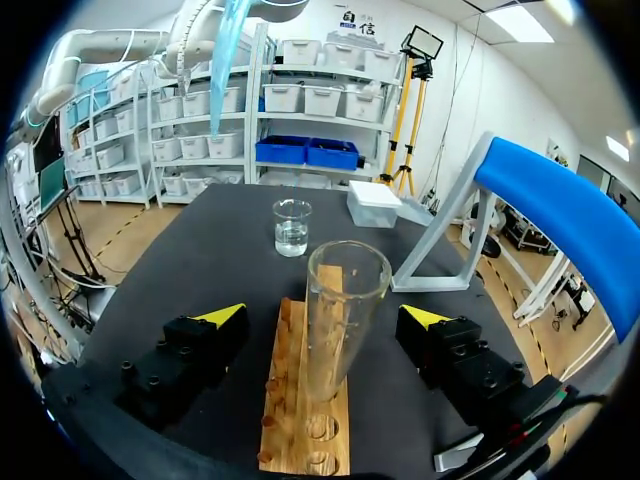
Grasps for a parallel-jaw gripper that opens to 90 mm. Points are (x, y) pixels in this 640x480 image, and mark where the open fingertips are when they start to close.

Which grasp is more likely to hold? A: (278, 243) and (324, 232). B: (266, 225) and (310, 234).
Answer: B

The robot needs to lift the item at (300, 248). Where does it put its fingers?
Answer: [[266, 222], [316, 224]]

